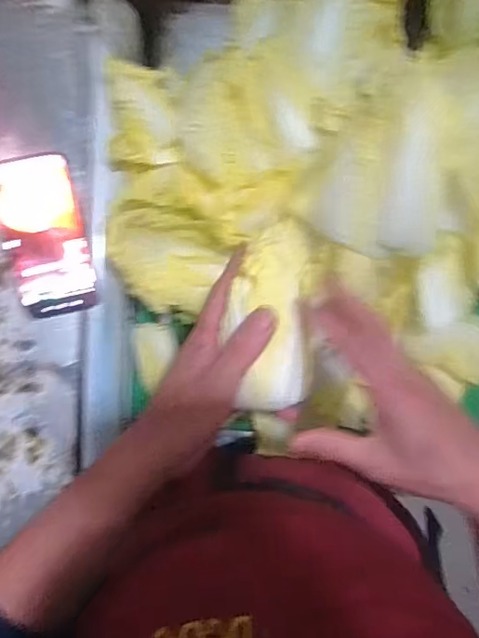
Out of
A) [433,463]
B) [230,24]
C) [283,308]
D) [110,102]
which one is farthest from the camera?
[230,24]

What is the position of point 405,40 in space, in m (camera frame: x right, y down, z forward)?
(0.193, -0.318, 0.614)

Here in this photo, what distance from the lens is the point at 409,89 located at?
0.471 meters

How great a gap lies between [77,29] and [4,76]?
0.292 ft

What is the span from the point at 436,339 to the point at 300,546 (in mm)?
332

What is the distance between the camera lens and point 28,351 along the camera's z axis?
0.580 metres

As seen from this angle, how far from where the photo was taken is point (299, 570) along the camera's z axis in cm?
33.1

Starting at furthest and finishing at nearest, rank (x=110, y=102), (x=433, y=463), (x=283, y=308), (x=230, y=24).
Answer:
(x=230, y=24)
(x=110, y=102)
(x=283, y=308)
(x=433, y=463)

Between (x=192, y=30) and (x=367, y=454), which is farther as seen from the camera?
(x=192, y=30)

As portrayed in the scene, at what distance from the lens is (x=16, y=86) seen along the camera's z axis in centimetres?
56.8

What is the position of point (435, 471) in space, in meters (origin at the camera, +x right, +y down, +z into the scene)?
(0.133, 0.104, 0.334)

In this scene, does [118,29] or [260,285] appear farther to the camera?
[118,29]

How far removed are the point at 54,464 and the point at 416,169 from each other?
1.601 ft

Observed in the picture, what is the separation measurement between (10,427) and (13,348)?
0.087m

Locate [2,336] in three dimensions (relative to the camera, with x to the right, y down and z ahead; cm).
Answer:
(-25.5, 2.1, 57.9)

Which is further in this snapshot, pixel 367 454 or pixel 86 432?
pixel 86 432

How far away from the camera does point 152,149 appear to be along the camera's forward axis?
22.11 inches

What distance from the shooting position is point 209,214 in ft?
1.886

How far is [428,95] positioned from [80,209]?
14.03 inches

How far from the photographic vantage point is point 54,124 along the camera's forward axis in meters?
0.568

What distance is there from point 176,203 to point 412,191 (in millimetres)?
245

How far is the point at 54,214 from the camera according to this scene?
562 millimetres

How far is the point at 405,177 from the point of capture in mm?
494
